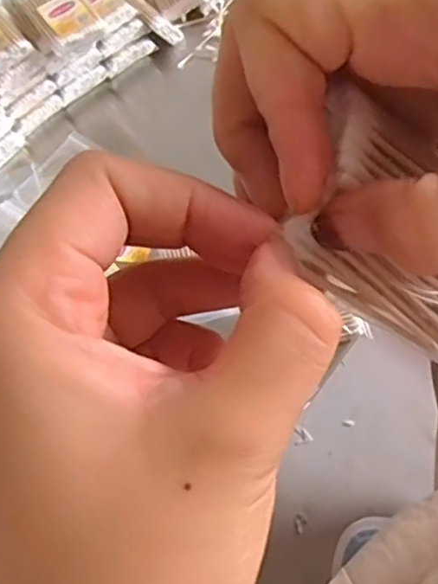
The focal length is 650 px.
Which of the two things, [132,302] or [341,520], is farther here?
[341,520]

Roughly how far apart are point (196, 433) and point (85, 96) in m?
0.671

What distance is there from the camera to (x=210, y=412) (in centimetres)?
12.7

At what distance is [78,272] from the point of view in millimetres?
138

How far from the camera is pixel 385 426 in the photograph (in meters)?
1.016

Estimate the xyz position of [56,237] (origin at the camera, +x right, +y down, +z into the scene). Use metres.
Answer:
(-0.034, -0.011, 0.138)

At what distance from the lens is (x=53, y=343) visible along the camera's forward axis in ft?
0.424

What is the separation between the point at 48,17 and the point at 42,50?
1.21 inches

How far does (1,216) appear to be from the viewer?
67.0 cm

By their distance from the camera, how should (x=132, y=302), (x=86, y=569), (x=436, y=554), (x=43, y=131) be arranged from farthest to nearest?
1. (x=43, y=131)
2. (x=436, y=554)
3. (x=132, y=302)
4. (x=86, y=569)

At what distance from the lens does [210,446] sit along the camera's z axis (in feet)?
0.412

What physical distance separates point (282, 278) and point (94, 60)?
0.618 m

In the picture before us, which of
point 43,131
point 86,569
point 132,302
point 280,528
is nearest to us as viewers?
point 86,569

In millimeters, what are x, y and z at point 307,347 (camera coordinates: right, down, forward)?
(18, 11, 133)

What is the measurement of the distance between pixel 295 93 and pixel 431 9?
34 millimetres

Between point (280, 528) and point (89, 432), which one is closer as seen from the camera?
point (89, 432)

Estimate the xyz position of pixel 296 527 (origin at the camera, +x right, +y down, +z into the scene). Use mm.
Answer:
(114, 342, 964)

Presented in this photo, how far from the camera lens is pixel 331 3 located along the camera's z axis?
13.8 centimetres

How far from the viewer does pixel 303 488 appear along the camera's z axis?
0.985 m

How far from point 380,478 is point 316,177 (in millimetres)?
931

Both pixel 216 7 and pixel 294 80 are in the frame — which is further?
pixel 216 7

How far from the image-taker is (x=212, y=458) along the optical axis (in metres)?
0.125

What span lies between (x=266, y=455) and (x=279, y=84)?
80 mm
